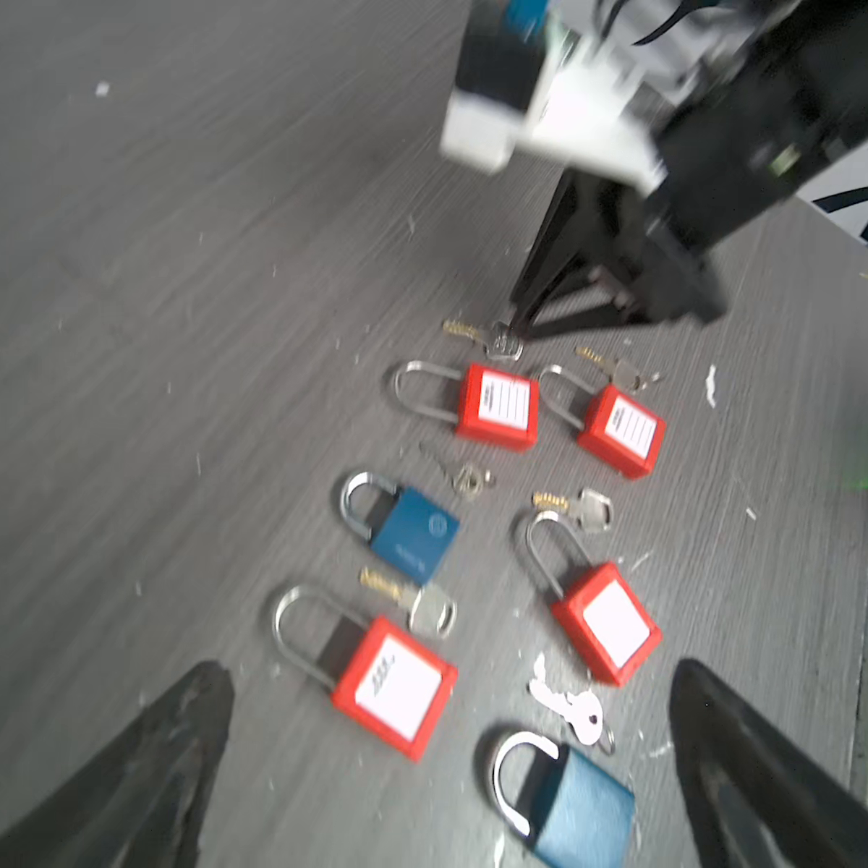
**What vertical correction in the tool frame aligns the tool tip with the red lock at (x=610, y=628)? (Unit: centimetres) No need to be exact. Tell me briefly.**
Move 12 cm down.

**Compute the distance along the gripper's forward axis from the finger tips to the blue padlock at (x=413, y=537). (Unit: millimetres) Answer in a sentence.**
Only counting the approach direction, the blue padlock at (x=413, y=537) is forward of the fingertip plane by 134 mm.

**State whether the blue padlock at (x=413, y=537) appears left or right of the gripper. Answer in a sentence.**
From the hand's current position, the blue padlock at (x=413, y=537) is to the left.

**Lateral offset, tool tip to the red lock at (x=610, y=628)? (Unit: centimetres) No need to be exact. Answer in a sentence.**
The TCP must translate sideways to align with the red lock at (x=610, y=628), by 9 cm right.

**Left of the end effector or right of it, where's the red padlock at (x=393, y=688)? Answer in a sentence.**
In the photo, the red padlock at (x=393, y=688) is found to the left of the gripper.

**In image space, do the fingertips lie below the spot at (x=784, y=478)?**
Yes.

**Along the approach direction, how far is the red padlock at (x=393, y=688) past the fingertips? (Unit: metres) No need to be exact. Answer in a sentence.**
In the gripper's forward direction, the gap from the tips to the red padlock at (x=393, y=688) measures 0.08 m.

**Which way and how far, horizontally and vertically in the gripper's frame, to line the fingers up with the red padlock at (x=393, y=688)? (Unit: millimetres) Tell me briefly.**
You'd move 20 mm left and 110 mm down.

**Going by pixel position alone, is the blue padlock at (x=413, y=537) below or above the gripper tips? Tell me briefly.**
The blue padlock at (x=413, y=537) appears above the gripper tips in the photo.

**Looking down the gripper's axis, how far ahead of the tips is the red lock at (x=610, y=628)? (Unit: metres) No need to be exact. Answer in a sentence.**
Counting only the direction the gripper points, the red lock at (x=610, y=628) is ahead of the jaw tips by 0.12 m.

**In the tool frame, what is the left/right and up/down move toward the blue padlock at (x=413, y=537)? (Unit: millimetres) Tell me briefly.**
It's 13 mm left and 76 mm down.

